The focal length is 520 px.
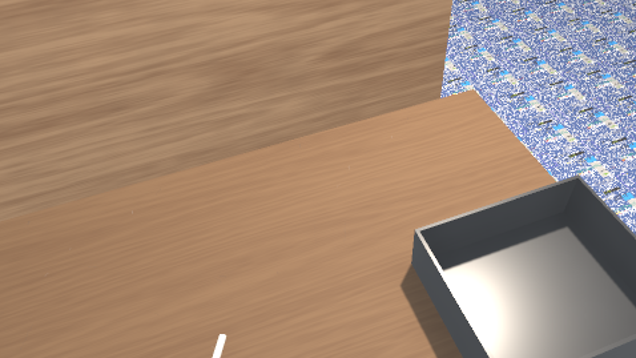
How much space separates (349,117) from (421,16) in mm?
169

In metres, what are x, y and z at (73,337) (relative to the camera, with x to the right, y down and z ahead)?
(-0.207, 0.134, 0.456)

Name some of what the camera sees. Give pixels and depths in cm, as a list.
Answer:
- bin (548,290): 44.5 cm

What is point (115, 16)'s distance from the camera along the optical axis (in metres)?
0.530

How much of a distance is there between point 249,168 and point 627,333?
0.387 m

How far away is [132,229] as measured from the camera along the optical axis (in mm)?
530

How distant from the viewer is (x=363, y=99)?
71.7 centimetres

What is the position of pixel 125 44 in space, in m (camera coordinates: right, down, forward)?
(-0.203, -0.142, 0.555)

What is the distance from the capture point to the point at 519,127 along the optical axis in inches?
63.67

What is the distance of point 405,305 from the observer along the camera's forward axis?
45.0 centimetres

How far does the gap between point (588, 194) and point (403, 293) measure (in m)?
0.187

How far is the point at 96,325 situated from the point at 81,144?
0.817 ft

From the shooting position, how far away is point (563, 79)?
1.760 m

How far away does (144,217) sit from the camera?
53.9 centimetres

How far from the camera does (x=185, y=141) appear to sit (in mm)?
671
